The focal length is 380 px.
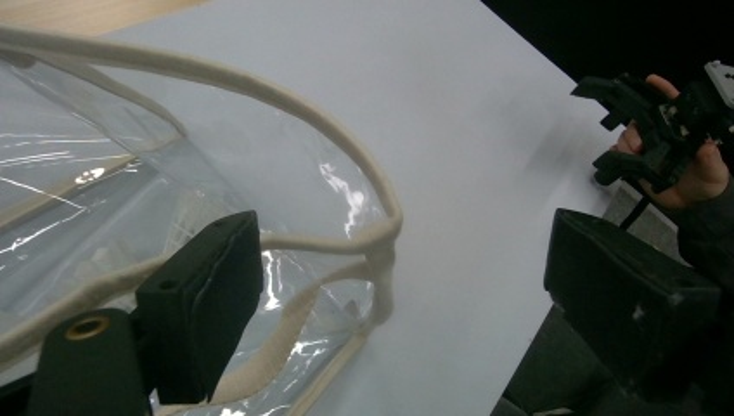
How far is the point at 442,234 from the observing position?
0.383m

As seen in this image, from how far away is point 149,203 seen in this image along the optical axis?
0.306 metres

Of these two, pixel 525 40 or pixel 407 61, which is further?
pixel 525 40

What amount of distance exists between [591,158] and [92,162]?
0.573 metres

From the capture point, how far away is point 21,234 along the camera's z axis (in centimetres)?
27.0

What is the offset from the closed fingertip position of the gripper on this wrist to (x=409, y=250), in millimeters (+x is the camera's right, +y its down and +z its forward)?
(31, 33, 249)

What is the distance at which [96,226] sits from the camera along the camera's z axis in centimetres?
28.7

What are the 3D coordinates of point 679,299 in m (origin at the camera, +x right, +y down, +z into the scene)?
(0.051, 0.015, 0.061)

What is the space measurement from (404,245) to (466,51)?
1.062 feet

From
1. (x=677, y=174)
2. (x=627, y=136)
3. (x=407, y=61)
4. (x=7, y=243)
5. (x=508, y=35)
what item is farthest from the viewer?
(x=508, y=35)

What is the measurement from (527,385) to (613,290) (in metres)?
0.531

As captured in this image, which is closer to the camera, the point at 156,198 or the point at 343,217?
the point at 156,198

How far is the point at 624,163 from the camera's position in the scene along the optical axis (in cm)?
35.8

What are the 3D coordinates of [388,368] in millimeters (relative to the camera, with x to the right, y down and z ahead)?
(17, 131, 307)

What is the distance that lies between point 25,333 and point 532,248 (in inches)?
17.31

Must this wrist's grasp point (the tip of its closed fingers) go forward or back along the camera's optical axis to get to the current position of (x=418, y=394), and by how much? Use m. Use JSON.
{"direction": "forward", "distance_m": 0.192}

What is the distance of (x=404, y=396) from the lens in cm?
30.1

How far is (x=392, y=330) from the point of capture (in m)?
0.322

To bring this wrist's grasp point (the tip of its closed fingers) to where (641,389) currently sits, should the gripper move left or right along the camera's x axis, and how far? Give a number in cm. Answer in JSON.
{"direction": "right", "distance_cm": 4.0}

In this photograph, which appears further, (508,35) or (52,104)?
(508,35)

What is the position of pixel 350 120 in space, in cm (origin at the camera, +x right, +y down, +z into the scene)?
(-1.8, -9.6, 41.0)

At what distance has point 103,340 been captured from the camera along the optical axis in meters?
0.058

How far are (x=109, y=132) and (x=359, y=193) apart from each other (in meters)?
0.224

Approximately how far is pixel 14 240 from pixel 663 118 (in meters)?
0.581

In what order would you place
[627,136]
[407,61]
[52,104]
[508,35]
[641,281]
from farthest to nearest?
[508,35]
[407,61]
[627,136]
[52,104]
[641,281]

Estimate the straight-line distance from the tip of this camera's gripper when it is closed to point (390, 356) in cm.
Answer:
23.0

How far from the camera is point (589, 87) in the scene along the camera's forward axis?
41.1 cm
